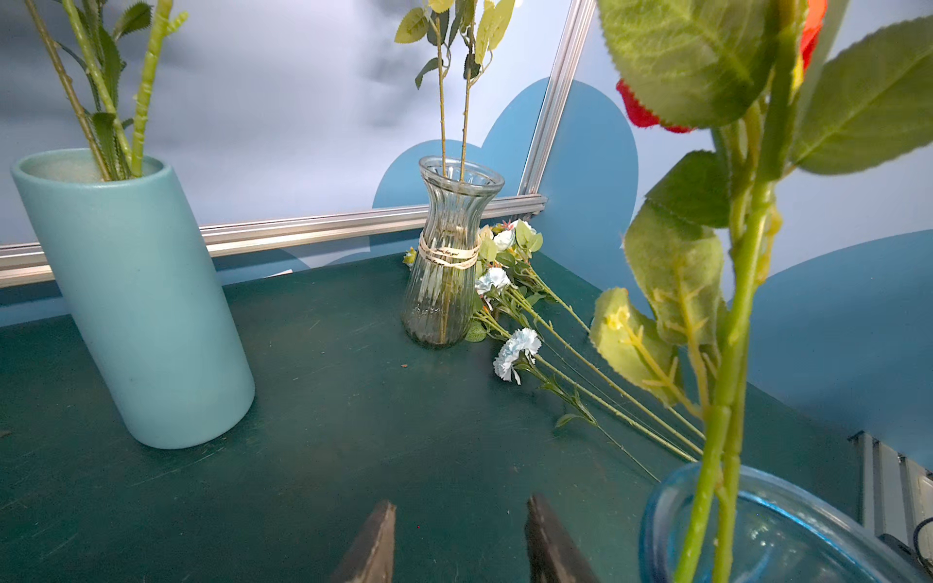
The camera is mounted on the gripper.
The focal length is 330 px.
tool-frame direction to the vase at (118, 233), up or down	up
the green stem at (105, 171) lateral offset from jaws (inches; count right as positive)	-8.7
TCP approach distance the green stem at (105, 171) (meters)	0.156
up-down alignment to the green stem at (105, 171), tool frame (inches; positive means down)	-2.8
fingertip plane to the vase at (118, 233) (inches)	4.9
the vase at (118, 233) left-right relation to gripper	left
